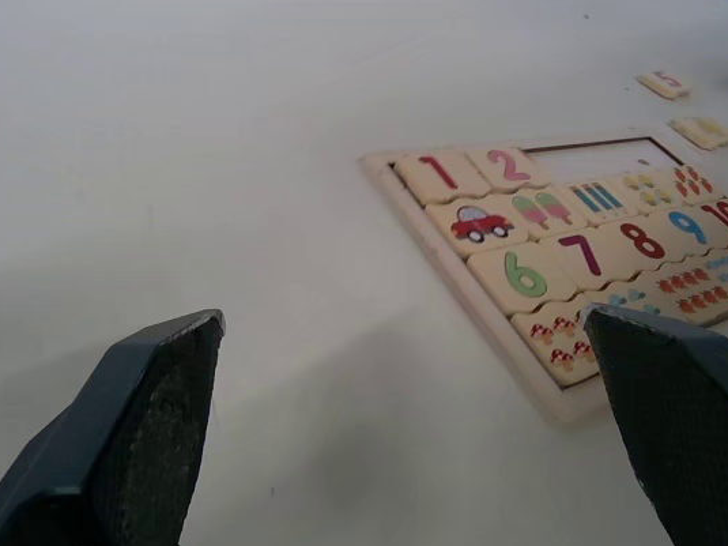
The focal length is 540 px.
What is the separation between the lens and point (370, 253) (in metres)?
0.184

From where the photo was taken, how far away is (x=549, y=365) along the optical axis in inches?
6.52

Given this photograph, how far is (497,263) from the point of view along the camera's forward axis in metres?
0.191

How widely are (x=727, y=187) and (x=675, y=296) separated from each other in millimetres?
137

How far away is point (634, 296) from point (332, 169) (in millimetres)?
124

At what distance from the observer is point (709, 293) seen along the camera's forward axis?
0.215 metres

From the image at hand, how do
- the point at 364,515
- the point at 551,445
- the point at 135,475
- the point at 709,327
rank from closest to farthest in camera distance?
the point at 135,475 → the point at 364,515 → the point at 551,445 → the point at 709,327

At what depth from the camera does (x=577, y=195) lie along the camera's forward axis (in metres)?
0.238

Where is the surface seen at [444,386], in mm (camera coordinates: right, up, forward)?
(23, -33, 155)

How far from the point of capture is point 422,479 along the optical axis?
133 millimetres

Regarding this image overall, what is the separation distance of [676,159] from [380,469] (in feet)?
0.867

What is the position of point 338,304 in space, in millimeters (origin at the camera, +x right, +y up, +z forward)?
(-8, -10, 165)

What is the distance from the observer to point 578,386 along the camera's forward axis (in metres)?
0.166

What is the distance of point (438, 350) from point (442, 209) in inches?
2.46

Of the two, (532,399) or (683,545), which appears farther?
(532,399)

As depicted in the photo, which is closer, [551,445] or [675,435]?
[675,435]

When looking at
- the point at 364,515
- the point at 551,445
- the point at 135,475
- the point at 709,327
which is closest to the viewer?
the point at 135,475

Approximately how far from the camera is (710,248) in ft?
0.781

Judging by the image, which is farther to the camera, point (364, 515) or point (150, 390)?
point (364, 515)

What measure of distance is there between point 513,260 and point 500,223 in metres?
0.020

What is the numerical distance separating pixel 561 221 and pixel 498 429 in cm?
10.5

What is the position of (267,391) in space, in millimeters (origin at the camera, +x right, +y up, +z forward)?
(-25, -31, 138)

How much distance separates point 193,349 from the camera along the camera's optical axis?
0.086 metres
